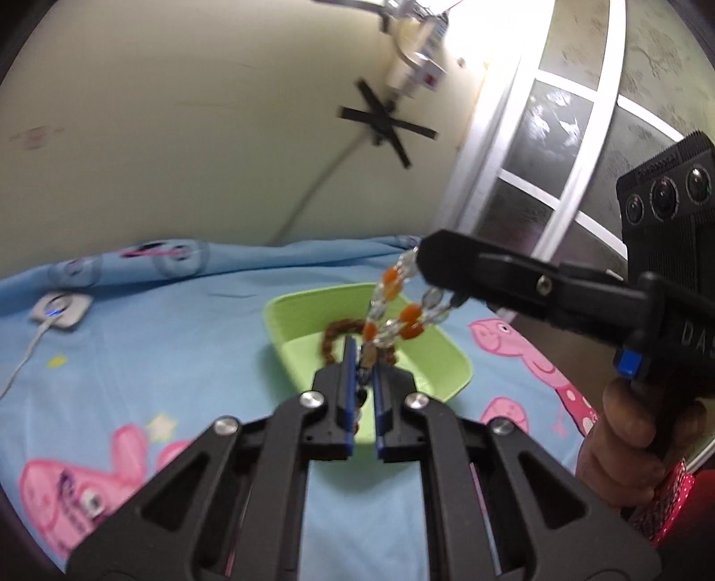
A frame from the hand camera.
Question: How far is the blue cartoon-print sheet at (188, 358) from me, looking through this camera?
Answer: Around 22.9 cm.

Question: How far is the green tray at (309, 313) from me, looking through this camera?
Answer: Around 30.2 cm.

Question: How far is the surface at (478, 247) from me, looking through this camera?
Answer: Around 7.3 cm.

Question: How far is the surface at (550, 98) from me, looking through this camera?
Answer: Around 39.4 cm.

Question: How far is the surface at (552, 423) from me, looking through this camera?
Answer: Around 28.1 cm.

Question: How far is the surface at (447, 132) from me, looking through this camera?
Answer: Around 49.3 cm.

